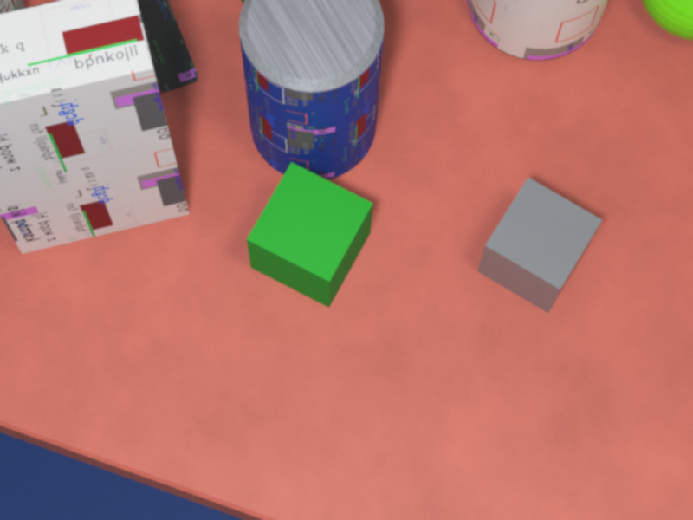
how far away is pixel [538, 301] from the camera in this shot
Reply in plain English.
Looks like 31.0 in.
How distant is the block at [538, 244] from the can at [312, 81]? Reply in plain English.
Around 5.7 in.
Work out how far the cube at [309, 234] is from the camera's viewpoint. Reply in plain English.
Looks like 29.9 in.
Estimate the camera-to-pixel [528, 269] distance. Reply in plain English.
Looks like 29.9 in.
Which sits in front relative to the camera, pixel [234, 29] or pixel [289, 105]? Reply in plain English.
That's pixel [289, 105].
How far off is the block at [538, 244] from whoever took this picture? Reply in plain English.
I'd estimate 30.0 in.
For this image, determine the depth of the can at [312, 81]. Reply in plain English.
Estimated at 27.6 in.
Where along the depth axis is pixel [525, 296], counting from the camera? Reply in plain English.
Somewhere near 31.3 in.
